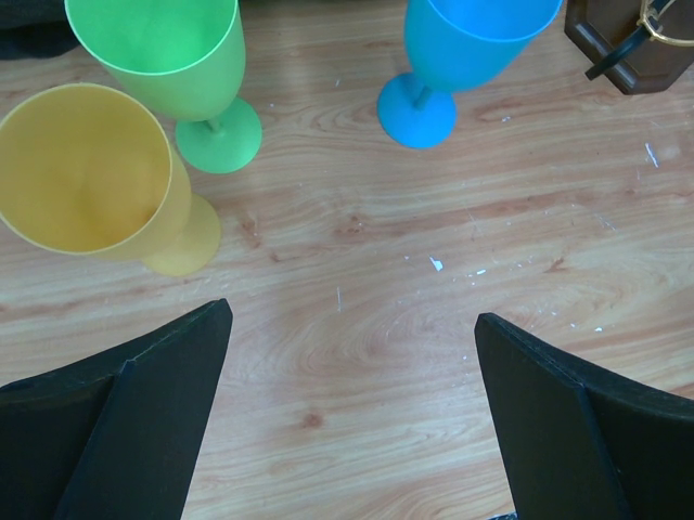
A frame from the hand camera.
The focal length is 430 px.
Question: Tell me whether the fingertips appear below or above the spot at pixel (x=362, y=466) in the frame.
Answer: In the frame, the fingertips are above the spot at pixel (x=362, y=466).

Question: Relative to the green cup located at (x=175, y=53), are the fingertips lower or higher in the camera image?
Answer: The fingertips are lower in the camera image.

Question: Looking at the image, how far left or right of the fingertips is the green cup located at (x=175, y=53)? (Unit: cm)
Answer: It comes to 12.8 centimetres to the left.

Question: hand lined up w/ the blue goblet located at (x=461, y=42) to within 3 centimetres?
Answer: No

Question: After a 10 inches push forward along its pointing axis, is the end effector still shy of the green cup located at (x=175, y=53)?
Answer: No

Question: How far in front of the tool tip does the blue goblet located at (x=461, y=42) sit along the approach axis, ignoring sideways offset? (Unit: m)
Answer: Roughly 0.168 metres ahead of the tips.

